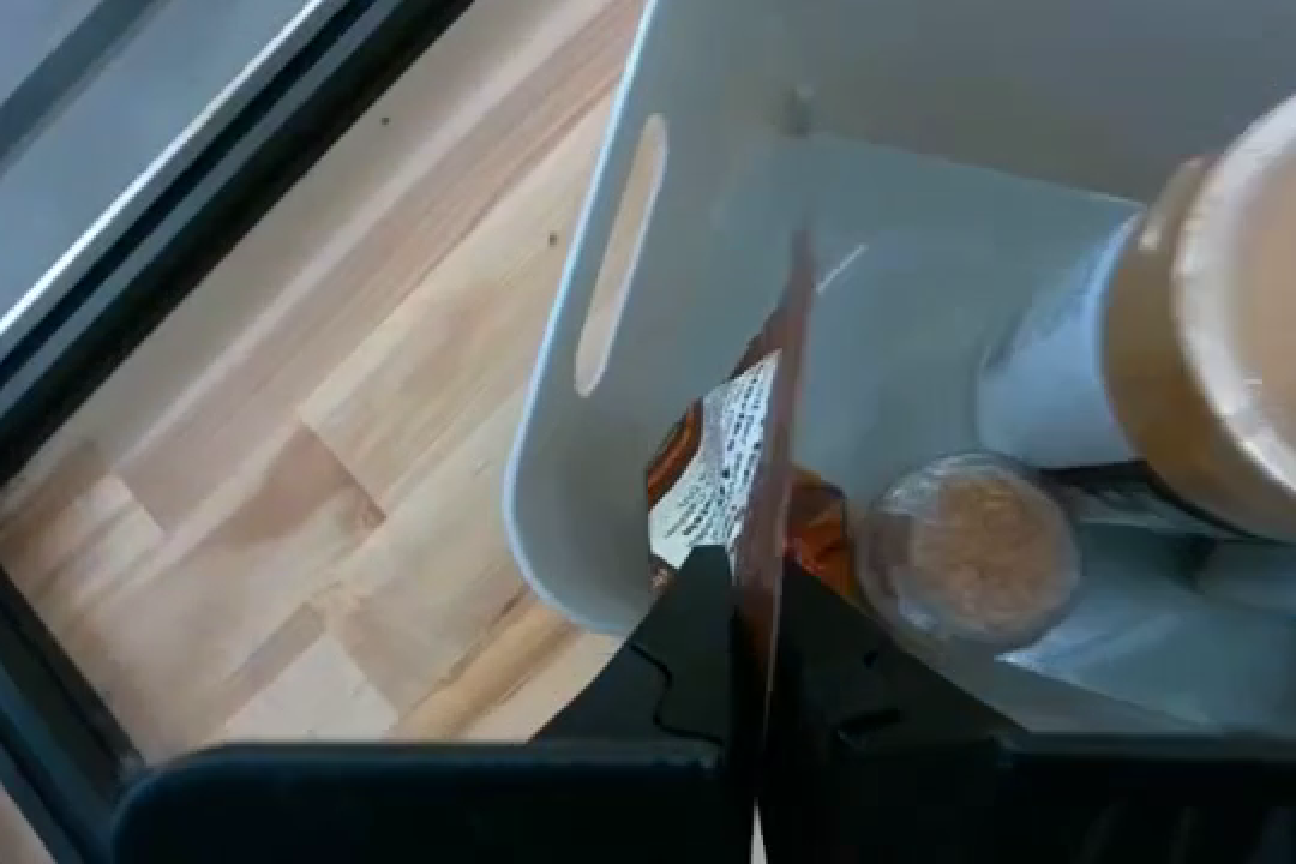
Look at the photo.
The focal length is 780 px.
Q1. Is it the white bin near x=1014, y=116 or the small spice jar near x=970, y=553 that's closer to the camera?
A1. The small spice jar

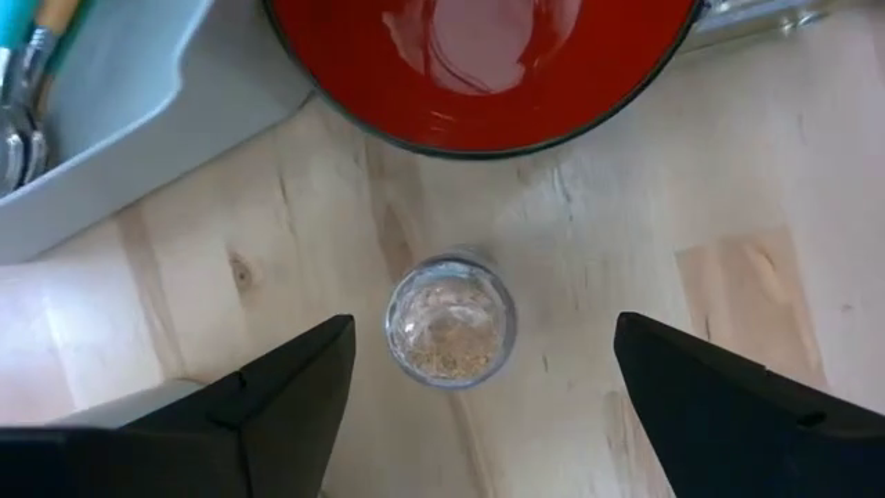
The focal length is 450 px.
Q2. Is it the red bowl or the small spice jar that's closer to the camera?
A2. The small spice jar

